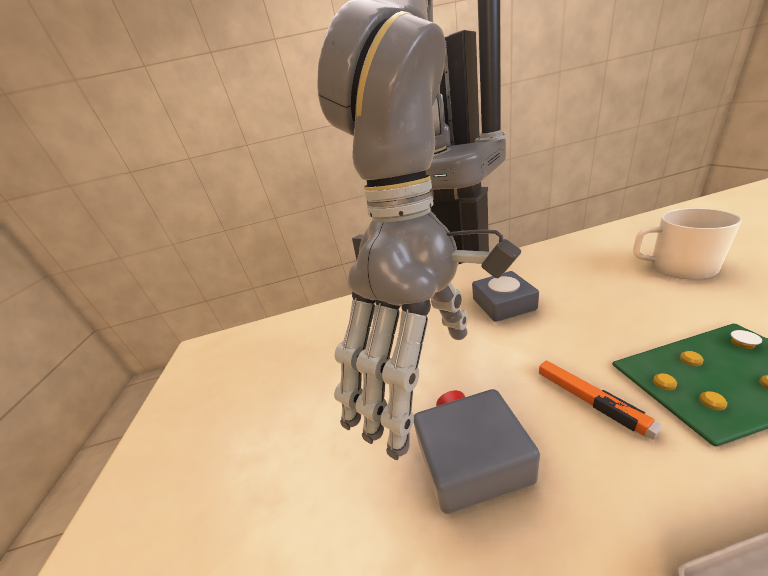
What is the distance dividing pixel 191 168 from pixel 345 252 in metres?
0.94

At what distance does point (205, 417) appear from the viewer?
0.50 meters

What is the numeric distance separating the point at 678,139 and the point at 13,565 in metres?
4.16

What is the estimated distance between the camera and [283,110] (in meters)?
1.56

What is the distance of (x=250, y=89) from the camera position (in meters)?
1.49

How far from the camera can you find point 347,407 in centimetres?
30.0

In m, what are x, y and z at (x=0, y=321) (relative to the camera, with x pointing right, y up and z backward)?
(-1.806, -0.158, -1.427)

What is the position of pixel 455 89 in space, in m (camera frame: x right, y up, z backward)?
(0.202, 0.562, -0.857)

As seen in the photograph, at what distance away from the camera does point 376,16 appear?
19.8 cm

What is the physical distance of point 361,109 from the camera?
21.4cm

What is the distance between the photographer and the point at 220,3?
4.369 ft

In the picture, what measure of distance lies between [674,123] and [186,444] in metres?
3.05

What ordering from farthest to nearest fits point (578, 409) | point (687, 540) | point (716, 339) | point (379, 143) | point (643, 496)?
1. point (716, 339)
2. point (578, 409)
3. point (643, 496)
4. point (687, 540)
5. point (379, 143)

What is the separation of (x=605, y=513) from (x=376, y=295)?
1.005 feet

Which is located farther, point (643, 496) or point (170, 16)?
point (170, 16)

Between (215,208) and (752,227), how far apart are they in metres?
2.06

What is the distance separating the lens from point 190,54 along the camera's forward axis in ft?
4.56

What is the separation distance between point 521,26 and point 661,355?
191.5cm

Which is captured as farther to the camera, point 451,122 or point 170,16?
point 170,16

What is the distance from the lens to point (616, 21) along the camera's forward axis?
167.5 cm

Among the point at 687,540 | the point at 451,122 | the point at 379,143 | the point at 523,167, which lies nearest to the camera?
the point at 379,143

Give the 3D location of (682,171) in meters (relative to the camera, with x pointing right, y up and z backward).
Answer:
(2.183, 0.852, -2.216)

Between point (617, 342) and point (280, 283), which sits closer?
point (617, 342)
